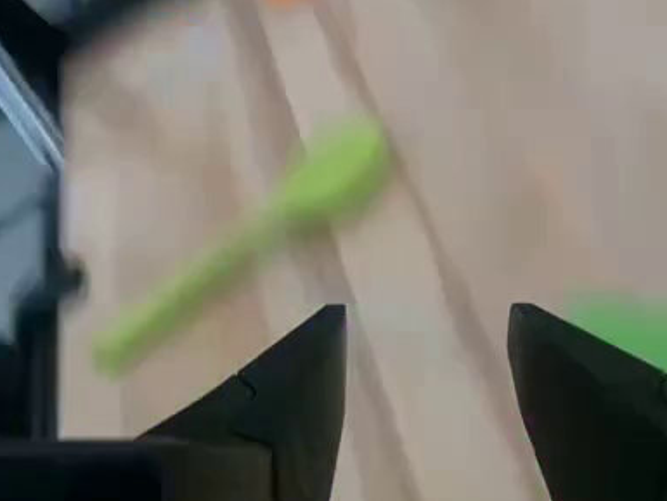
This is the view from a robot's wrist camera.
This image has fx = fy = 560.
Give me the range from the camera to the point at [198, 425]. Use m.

Its depth is about 0.06 meters.

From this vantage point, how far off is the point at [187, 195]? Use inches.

It's about 13 inches away.

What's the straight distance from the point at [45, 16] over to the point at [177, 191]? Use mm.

About 250 millimeters, straight-line.

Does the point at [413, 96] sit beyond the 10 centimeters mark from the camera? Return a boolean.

true

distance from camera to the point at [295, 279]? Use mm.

Looks like 275 millimeters.

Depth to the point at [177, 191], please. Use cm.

The point at [177, 191] sits about 35 centimeters away.

